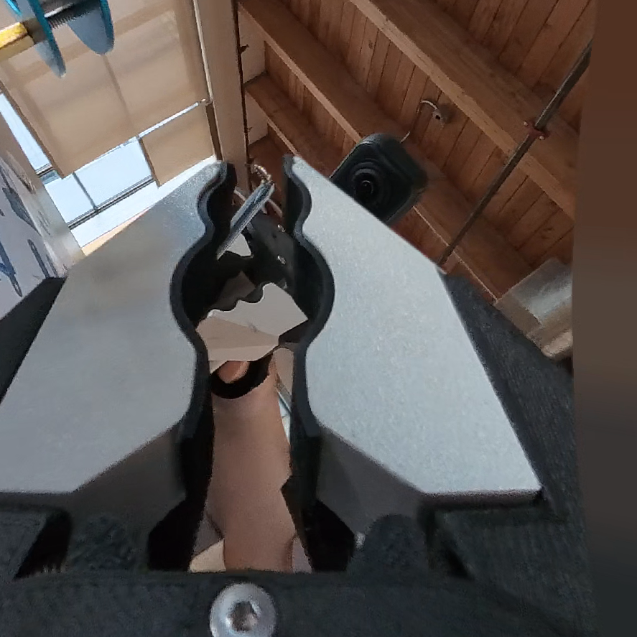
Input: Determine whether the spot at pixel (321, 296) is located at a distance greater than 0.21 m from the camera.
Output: no
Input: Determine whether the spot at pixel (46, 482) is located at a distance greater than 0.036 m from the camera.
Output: yes
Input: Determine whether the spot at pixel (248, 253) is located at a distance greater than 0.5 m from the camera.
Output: no
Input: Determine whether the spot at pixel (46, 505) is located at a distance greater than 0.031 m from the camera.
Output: yes
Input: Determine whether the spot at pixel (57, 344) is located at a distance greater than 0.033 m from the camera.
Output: yes
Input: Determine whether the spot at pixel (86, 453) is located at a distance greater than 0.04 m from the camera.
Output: yes
